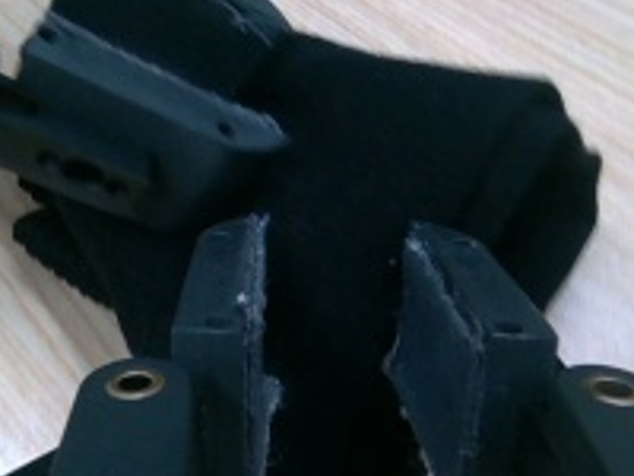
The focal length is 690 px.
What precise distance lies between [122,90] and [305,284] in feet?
0.119

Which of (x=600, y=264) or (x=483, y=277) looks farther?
(x=600, y=264)

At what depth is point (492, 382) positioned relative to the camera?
7.1 centimetres

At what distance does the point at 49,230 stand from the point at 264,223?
0.201ft

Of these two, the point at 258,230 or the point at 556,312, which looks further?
the point at 556,312

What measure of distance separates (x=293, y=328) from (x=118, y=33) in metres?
0.056

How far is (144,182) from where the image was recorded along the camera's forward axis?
9.2 centimetres

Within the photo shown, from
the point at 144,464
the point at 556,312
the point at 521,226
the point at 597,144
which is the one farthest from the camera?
the point at 597,144

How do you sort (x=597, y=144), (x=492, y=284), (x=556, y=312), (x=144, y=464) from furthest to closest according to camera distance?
1. (x=597, y=144)
2. (x=556, y=312)
3. (x=492, y=284)
4. (x=144, y=464)

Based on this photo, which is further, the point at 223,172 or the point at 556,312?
the point at 556,312

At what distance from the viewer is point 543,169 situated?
0.324ft

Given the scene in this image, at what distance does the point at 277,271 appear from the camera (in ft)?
0.330

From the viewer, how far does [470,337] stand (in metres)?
0.072

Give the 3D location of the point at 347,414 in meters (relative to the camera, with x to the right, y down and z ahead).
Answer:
(0.004, 0.024, 0.094)

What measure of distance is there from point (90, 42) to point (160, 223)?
0.027m

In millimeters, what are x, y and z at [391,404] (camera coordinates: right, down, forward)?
(10, 23, 96)

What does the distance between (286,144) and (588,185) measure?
0.045m

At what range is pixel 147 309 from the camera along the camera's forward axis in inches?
4.13

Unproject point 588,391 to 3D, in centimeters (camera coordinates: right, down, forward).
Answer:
(2.6, 1.5, 6.7)

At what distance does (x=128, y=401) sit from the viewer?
2.45 inches

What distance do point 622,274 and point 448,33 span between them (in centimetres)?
7.5

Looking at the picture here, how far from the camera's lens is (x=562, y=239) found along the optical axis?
10.6 cm

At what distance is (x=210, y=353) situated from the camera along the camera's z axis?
0.068 meters
